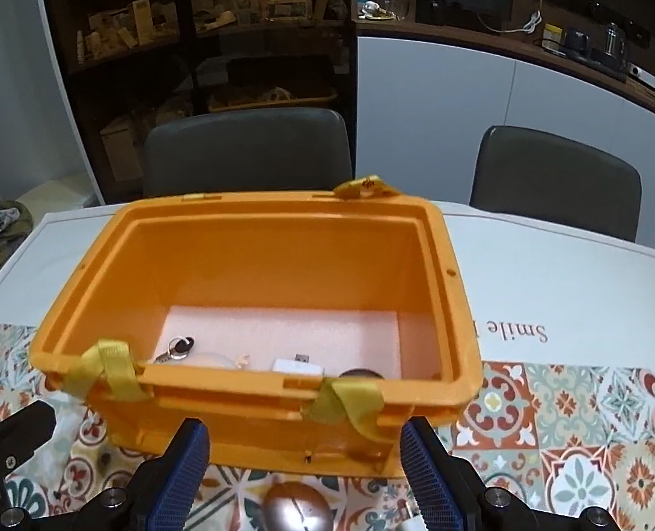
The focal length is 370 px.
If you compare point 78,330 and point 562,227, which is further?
point 562,227

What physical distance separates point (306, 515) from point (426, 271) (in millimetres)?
199

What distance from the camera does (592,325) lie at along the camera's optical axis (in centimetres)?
39.6

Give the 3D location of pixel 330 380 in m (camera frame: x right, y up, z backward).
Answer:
(0.002, -0.053, -0.168)

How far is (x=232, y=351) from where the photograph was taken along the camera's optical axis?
35.4cm

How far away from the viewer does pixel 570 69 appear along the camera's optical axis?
2.389ft

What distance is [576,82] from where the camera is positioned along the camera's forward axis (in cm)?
74.2

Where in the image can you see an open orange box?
(274,427)

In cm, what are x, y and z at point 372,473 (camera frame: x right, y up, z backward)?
(3.8, -16.2, -25.7)

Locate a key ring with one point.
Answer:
[178, 347]

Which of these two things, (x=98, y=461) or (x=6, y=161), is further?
(x=6, y=161)

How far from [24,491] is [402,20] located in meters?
1.231

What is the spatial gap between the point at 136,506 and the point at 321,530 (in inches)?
8.16

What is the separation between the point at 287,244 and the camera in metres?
0.336

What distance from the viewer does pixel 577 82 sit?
0.742 meters

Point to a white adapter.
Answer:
(295, 366)

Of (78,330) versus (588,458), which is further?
(588,458)

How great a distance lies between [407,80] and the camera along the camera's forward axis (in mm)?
803

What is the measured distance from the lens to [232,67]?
1178 mm

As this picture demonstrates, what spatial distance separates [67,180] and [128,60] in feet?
2.039
